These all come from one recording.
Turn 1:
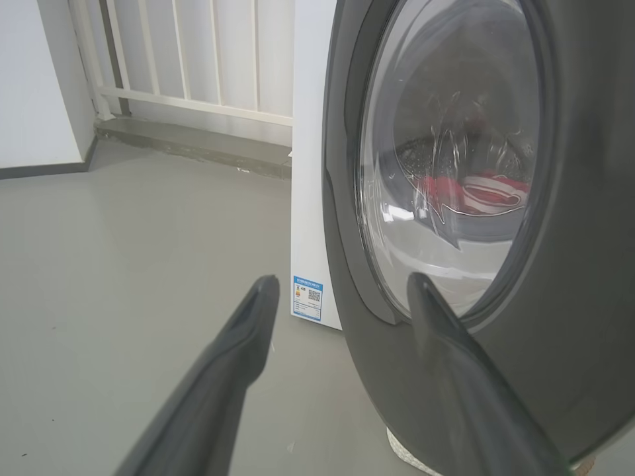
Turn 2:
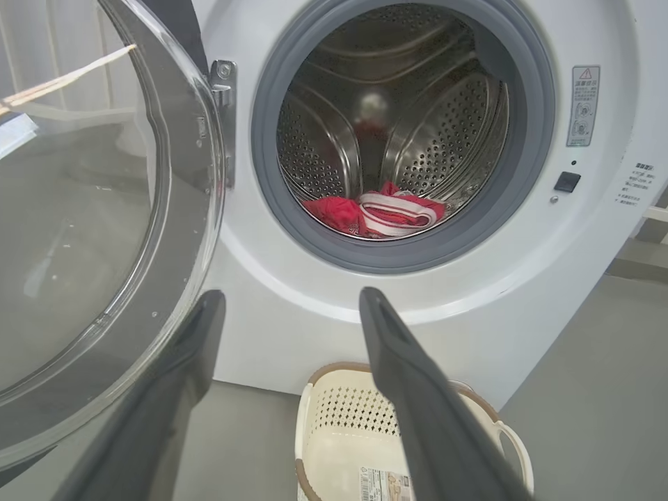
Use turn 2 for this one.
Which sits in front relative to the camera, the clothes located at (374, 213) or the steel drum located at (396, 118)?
The clothes
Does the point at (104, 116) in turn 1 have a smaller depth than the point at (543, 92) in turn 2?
No
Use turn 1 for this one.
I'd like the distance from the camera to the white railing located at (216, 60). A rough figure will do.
Approx. 1.4 m
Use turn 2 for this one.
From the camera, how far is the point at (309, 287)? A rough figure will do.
Approx. 0.5 m
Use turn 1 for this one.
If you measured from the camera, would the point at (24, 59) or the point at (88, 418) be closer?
The point at (88, 418)
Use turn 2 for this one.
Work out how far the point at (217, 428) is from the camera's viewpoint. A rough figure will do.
Approx. 0.6 m
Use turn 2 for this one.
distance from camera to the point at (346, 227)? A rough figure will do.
Approx. 0.6 m
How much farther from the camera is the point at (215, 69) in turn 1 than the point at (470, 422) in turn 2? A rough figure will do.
1.4 m
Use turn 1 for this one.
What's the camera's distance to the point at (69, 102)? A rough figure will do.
Approx. 1.5 m
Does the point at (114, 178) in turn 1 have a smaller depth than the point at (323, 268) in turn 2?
No
